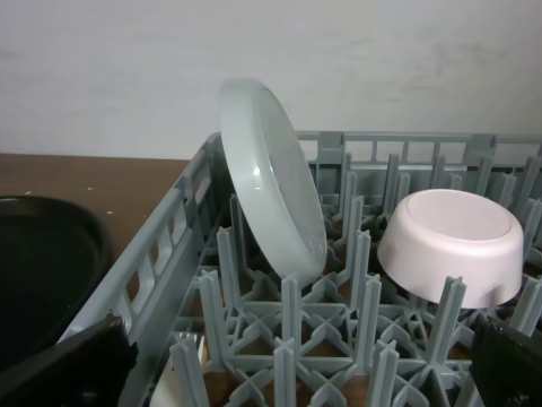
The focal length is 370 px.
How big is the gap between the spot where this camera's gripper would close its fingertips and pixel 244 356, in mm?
195

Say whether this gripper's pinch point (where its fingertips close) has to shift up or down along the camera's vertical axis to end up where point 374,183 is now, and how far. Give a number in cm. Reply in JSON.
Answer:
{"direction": "up", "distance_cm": 6.1}

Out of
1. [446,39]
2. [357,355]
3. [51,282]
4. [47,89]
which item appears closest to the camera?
[357,355]

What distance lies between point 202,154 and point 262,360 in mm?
204

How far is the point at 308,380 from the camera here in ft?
0.849

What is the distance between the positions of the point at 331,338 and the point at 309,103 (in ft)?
1.349

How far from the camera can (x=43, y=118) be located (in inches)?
26.76

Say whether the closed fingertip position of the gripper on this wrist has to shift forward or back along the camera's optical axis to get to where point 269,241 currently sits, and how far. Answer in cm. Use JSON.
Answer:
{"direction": "forward", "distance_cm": 13.7}

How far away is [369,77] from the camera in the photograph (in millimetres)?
567

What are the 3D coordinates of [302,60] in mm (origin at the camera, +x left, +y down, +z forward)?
(-49, -223, 569)

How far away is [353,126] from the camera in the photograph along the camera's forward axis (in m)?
0.608

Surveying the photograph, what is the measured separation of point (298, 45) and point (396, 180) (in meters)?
0.266

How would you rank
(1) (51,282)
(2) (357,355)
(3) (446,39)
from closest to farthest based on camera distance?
1. (2) (357,355)
2. (1) (51,282)
3. (3) (446,39)

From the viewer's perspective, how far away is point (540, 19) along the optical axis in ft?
1.625

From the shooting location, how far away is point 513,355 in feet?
0.243

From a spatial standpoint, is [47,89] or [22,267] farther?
[47,89]

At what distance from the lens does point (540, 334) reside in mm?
274

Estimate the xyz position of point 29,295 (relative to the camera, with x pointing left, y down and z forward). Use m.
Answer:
(0.217, 0.083, 0.348)

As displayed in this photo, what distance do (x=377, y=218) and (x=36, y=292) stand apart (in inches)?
14.30

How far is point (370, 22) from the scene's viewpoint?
1.733 ft

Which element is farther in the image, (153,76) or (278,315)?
(153,76)

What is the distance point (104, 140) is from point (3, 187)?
184mm

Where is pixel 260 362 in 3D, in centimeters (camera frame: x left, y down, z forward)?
(0.7, 11.6, 26.9)

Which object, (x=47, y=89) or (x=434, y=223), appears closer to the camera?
(x=434, y=223)

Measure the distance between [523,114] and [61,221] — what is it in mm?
686

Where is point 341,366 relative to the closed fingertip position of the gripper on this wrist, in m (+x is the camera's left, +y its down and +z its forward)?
(-0.044, 0.085, 0.171)

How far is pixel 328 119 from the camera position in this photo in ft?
1.997
